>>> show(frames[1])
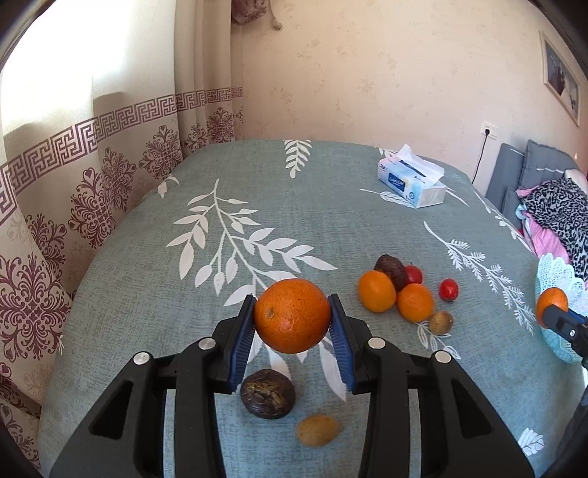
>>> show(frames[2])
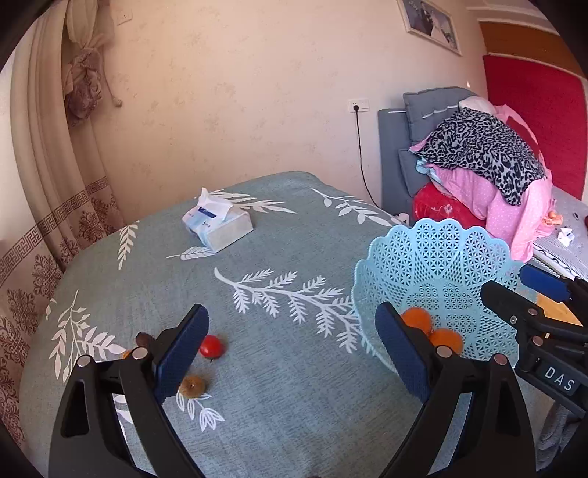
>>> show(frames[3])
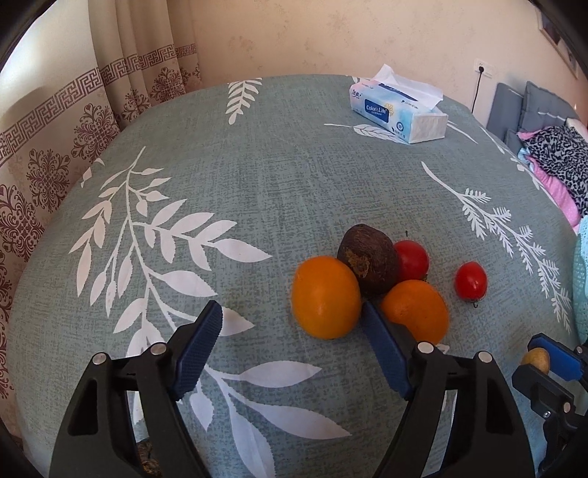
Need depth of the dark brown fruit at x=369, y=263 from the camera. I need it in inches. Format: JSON {"result_in": 4.4}
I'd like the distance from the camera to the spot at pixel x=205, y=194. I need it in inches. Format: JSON {"result_in": 7.4}
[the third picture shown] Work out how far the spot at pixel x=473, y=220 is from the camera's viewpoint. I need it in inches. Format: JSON {"result_in": 6.3}
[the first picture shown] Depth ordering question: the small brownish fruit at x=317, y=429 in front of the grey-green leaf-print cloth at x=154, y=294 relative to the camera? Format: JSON {"result": true}
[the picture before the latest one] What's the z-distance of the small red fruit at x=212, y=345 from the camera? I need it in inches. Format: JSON {"result_in": 8.3}
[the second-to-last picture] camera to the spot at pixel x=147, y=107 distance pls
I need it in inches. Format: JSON {"result_in": 31.2}
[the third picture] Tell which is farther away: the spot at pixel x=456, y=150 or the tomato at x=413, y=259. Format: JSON {"result": "spot at pixel x=456, y=150"}
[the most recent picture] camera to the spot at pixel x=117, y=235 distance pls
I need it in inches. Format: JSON {"result_in": 6.4}
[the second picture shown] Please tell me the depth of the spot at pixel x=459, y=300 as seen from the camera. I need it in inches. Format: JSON {"result_in": 8.2}
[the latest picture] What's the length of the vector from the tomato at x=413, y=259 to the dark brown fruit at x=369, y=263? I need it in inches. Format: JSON {"result_in": 1.3}
